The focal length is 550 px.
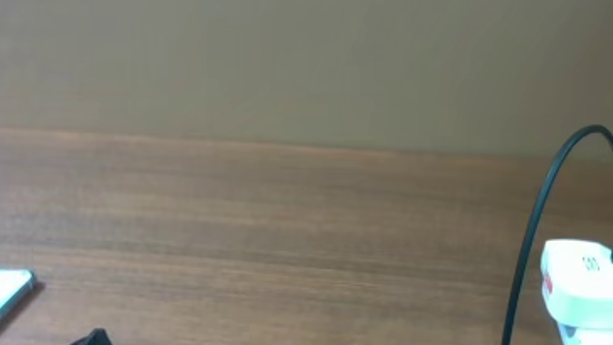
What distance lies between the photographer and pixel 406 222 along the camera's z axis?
1.613 feet

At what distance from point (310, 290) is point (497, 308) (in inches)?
5.41

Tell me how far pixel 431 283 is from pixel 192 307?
0.176 metres

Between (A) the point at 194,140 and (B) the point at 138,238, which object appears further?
(A) the point at 194,140

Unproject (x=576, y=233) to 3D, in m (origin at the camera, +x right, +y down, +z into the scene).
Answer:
(0.245, 0.055, 0.469)

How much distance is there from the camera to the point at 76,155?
2.078 feet

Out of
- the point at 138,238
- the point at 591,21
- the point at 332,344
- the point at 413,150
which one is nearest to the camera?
the point at 332,344

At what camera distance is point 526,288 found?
399mm

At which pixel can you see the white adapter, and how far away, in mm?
(598, 281), 316 mm

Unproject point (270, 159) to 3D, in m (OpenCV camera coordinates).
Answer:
(-0.038, -0.015, 0.621)

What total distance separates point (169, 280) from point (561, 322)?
0.281 metres

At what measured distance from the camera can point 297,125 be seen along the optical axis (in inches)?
25.62

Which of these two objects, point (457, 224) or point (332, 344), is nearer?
point (332, 344)

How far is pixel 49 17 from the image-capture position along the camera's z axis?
64.1 centimetres

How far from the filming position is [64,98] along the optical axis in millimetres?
685

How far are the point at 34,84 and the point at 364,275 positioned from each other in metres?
0.481

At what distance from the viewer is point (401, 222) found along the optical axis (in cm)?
49.2

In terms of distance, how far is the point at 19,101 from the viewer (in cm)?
69.7
